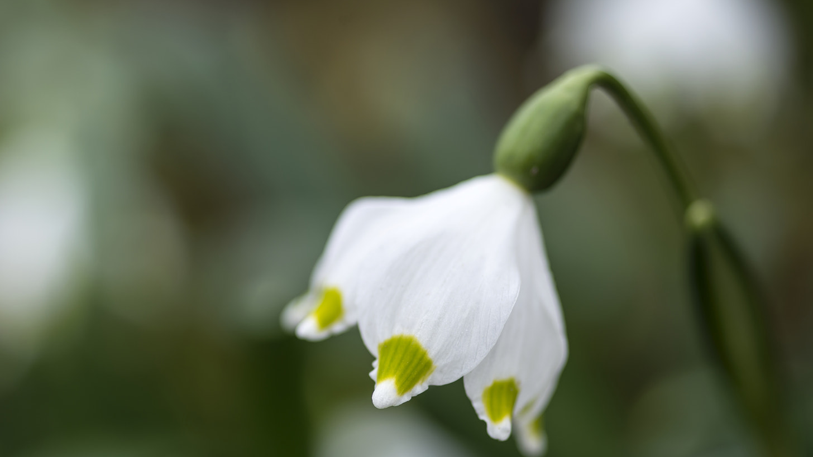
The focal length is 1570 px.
Determine whether the white bell-shaped bloom @ (447,299) is wider than 1.4 in. Answer yes or no. -> no
From this vantage point, how far off is the green bud sheath @ (546,130) (inches)? No need to be exact. -> 4 in
